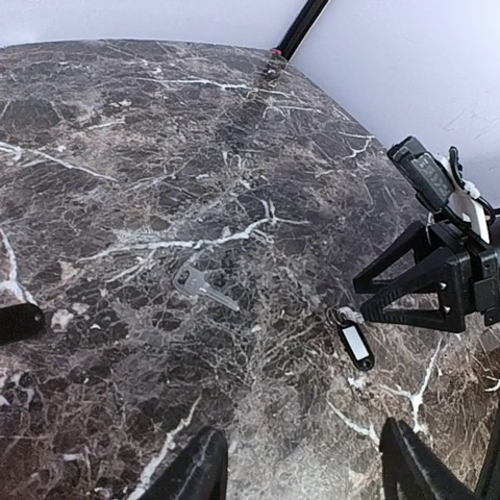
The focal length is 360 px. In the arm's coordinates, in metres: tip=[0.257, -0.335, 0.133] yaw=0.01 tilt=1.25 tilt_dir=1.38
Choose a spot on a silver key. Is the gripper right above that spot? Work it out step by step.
Silver key: pixel (191, 283)
Where the gripper would land: (192, 479)
Gap right in the image ≈ -0.022 m
Gap up in the image ≈ 0.133 m
Image right, in the arm's axes = (cos(yaw), sin(yaw)) = (cos(0.01), sin(0.01)) = (1.000, 0.010)
Image up, in the arm's axes = (-sin(yaw), cos(yaw)) = (-0.010, 1.000)
Move = gap right · image right + gap up · image up = -0.022 · (1.000, 0.010) + 0.133 · (-0.010, 1.000) = (-0.023, 0.133) m
Target = tip + move = (0.257, -0.335) + (-0.023, 0.133) = (0.234, -0.202) m
Distance to move = √((-0.023)² + 0.133²) = 0.135 m
Lined up (within 0.02 m)? 0.135 ≥ 0.02, so no
